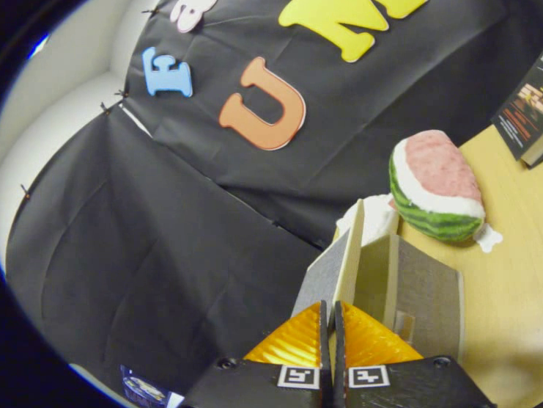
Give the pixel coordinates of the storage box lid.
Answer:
(333,267)

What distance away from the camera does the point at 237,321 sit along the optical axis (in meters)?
0.901

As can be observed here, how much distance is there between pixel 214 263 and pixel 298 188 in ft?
1.677

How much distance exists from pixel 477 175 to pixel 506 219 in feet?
0.545

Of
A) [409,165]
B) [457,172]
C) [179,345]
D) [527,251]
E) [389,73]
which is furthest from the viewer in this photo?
[179,345]

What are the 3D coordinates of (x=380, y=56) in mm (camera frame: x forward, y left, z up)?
(462, -255, 456)

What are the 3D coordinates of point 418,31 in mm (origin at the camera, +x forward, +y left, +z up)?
(351, -322, 514)

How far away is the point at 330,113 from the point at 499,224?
585mm

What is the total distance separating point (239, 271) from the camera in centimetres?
97.9

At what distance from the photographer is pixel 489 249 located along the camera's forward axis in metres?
0.228

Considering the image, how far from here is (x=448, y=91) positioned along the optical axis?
0.418m

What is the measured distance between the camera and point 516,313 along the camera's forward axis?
12.4 cm

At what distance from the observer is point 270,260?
3.339 ft

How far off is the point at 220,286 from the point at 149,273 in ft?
1.095

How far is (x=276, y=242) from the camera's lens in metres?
1.050

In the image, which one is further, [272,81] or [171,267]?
[171,267]

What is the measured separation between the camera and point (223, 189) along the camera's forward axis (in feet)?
3.565

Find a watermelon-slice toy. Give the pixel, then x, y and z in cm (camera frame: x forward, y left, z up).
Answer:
(440,186), at (28.1, -24.3, 2.9)

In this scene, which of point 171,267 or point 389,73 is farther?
point 171,267
